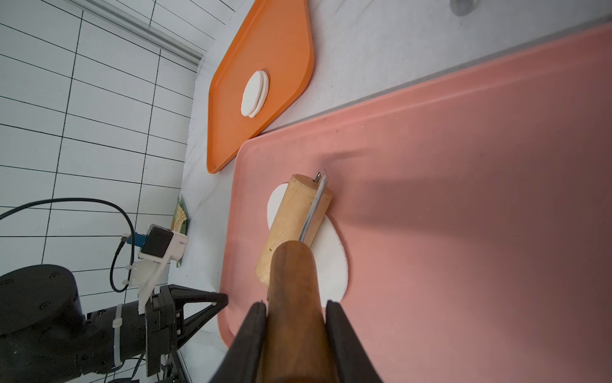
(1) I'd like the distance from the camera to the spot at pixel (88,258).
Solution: ~54.0 cm.
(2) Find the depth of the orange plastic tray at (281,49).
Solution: ~27.7 cm.
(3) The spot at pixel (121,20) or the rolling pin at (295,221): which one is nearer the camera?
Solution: The rolling pin at (295,221).
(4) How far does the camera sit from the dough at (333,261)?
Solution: ~17.9 cm.
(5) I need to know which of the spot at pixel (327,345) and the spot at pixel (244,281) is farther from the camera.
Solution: The spot at pixel (244,281).
